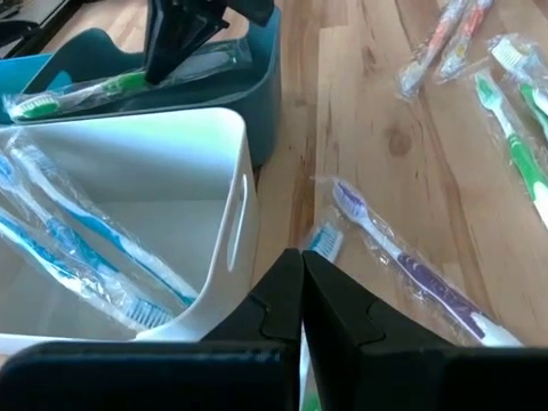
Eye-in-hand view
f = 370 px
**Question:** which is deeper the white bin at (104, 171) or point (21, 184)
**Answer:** The white bin at (104, 171), I'd say.

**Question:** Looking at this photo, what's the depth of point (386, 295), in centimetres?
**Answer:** Approximately 21.5cm.

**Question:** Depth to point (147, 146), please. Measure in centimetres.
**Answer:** Point (147, 146) sits about 25.2cm away.

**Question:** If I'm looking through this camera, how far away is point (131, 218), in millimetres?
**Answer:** It's 285mm away.

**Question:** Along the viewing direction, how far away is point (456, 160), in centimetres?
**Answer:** It's 27.3cm away.

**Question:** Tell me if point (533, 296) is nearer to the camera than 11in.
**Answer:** yes

